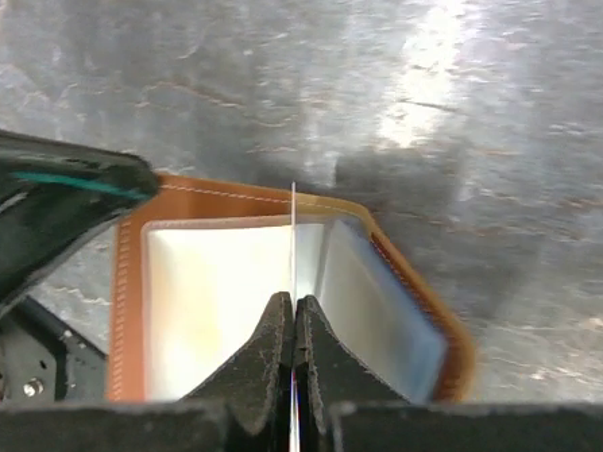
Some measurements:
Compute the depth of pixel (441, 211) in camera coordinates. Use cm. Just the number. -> 16.8
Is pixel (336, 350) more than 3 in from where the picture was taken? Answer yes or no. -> yes
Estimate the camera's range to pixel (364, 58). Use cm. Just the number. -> 16.5
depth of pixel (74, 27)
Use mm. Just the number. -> 223
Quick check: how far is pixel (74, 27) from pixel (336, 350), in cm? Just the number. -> 19.1
